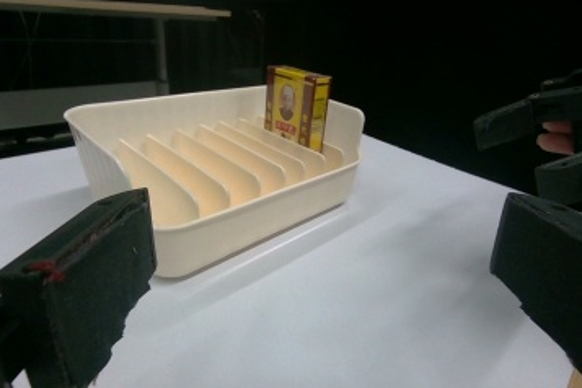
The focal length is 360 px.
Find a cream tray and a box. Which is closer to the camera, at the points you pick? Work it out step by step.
Cream tray: pixel (238, 183), depth ≈ 27.9 cm
Box: pixel (299, 88), depth ≈ 31.4 cm
Comparison: 27.9 < 31.4
Closer: cream tray
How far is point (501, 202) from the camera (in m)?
0.41
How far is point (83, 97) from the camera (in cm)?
159.7
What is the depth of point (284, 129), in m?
0.34
